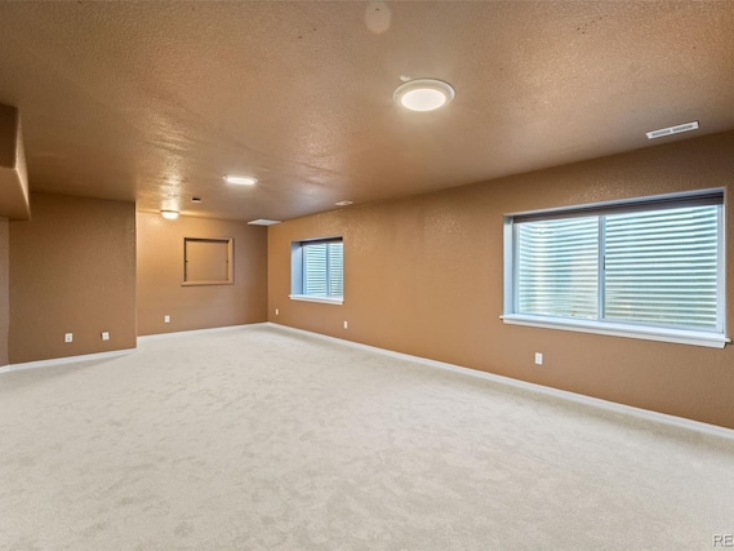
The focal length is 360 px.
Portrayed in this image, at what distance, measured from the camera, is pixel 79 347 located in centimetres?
505

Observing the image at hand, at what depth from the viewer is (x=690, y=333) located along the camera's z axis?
271 cm

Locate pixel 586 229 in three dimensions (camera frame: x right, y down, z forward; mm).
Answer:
(2143, -452, 3421)

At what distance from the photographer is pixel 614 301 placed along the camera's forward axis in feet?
10.6

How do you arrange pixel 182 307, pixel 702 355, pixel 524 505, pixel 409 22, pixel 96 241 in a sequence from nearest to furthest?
pixel 409 22 → pixel 524 505 → pixel 702 355 → pixel 96 241 → pixel 182 307

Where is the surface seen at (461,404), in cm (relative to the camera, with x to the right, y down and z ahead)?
(86, 118, 325)

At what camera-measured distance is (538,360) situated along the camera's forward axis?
11.7 ft

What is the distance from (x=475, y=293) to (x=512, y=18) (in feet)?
9.84

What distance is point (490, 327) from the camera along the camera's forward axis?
12.9ft

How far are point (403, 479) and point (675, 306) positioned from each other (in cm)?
265

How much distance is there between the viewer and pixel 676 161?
8.87ft

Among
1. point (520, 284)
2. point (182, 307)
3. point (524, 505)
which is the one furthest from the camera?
point (182, 307)

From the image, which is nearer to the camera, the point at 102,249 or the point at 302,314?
the point at 102,249

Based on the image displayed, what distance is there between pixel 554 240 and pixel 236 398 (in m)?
3.55

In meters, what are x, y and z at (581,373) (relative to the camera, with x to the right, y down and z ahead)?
(2.00, 0.91, 3.27)

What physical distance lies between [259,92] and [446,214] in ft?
9.27

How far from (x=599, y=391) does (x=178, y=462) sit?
338 centimetres

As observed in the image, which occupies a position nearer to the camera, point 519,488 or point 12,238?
point 519,488

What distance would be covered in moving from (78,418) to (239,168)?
8.31 ft

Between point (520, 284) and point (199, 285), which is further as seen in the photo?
point (199, 285)

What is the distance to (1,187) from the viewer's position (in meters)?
2.78

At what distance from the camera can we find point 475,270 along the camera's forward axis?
13.4ft

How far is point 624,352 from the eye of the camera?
3.00 metres
